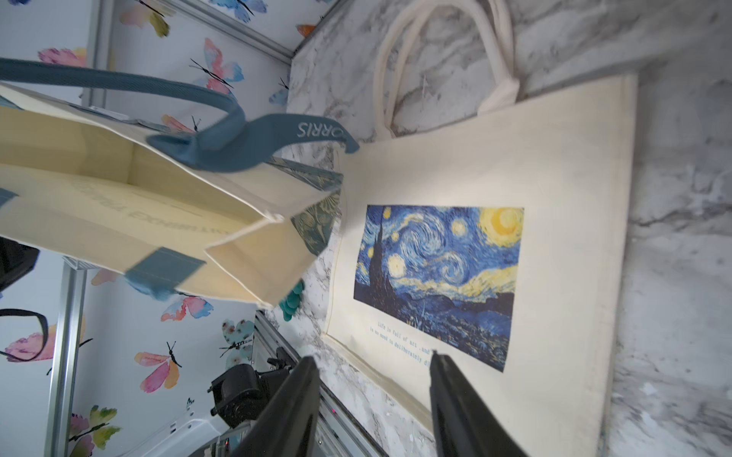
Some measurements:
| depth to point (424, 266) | 13 in. |
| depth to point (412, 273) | 13 in. |
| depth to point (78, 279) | 21 in. |
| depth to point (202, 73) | 26 in. |
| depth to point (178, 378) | 27 in. |
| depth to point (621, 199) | 7 in. |
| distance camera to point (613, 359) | 7 in. |
